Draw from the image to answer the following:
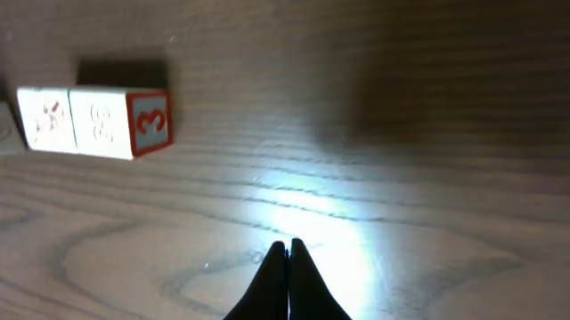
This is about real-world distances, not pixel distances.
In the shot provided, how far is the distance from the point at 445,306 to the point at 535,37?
118 millimetres

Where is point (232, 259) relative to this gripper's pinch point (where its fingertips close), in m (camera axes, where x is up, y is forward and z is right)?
(-0.021, 0.065, -0.028)

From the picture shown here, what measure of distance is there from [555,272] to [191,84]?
7.06 inches

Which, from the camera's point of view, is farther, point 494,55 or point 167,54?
point 167,54

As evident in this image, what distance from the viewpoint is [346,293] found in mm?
147

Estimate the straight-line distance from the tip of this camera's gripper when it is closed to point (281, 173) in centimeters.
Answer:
5.3

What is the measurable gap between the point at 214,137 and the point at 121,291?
0.132 metres

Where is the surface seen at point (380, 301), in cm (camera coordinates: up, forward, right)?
(-7.1, 14.3, 4.9)

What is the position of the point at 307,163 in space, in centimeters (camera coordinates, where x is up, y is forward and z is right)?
(-0.2, 13.5, 1.2)

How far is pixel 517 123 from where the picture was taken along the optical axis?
0.360 ft

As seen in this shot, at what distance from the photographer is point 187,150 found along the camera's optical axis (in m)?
0.151

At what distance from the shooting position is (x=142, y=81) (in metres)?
0.147

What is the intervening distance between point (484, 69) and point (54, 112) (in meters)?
0.180

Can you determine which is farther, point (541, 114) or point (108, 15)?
point (108, 15)

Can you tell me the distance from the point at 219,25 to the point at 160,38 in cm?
3.2

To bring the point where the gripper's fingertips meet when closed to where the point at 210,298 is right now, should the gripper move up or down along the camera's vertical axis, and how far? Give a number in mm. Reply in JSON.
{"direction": "down", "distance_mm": 49}

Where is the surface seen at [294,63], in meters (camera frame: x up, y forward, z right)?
(0.041, 0.125, 0.005)

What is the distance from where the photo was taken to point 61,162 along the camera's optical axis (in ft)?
0.581

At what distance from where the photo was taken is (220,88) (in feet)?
0.450

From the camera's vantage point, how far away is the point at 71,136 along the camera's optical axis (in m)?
0.130

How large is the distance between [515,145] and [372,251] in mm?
73

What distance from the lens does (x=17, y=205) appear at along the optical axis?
19.8 cm

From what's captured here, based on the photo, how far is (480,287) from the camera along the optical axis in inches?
5.07

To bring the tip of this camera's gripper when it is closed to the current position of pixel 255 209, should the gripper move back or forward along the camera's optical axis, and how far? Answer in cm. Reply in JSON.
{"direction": "forward", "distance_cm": 5.4}
